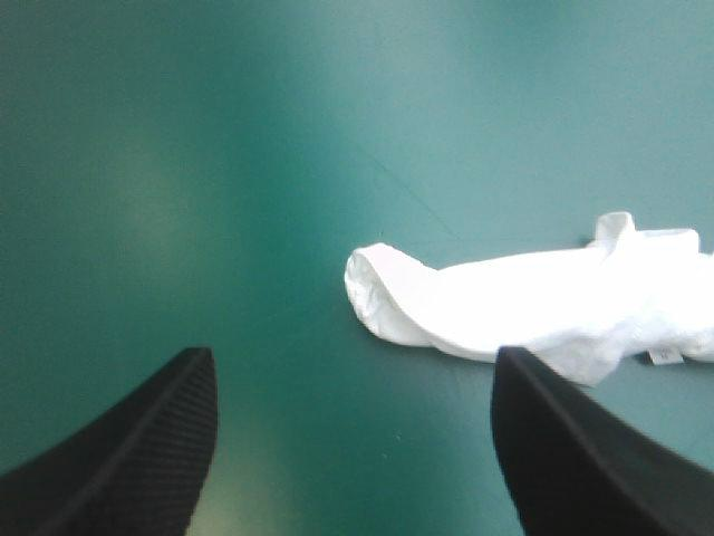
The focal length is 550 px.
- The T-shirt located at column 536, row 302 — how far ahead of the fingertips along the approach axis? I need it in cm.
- Only counting the approach direction, the T-shirt located at column 536, row 302 is forward of the fingertip plane by 18.7 centimeters.
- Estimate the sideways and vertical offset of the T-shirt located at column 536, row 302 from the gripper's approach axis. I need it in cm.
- To center the T-shirt located at column 536, row 302 on the tool axis, the gripper moves 10.7 centimeters right and 7.6 centimeters down.
